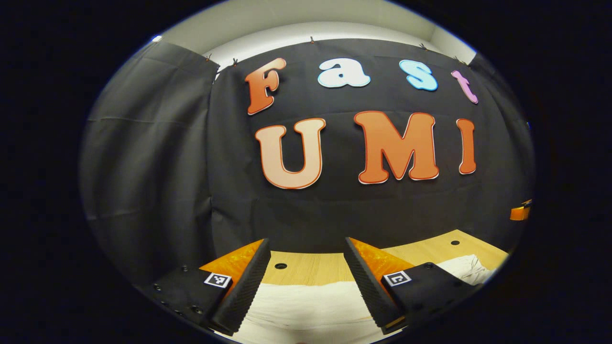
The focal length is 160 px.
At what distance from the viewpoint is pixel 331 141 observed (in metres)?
0.584

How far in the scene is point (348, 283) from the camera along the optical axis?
441 millimetres

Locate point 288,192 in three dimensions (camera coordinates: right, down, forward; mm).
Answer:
(-77, 86, 663)

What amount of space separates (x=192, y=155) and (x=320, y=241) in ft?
2.392

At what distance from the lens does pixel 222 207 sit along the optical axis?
623 millimetres

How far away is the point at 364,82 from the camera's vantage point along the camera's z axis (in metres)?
0.524

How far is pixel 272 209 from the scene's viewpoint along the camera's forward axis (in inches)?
27.32

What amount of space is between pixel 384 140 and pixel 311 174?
0.332m

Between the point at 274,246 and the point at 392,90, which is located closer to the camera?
the point at 392,90

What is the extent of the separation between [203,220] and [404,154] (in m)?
0.900

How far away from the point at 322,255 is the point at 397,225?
1.350 ft

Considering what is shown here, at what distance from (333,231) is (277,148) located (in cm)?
48.1

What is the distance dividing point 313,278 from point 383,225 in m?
0.401

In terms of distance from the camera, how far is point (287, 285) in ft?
1.521

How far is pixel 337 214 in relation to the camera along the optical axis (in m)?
0.622

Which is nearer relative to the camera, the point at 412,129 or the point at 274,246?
the point at 412,129

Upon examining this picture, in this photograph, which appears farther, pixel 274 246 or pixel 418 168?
pixel 274 246

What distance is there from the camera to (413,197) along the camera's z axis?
21.28 inches

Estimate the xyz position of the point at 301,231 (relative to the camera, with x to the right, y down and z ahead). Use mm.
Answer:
(-20, 302, 671)

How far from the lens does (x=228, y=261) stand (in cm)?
8.8

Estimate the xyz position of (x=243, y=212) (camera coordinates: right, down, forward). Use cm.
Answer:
(-29.8, 20.3, 67.2)
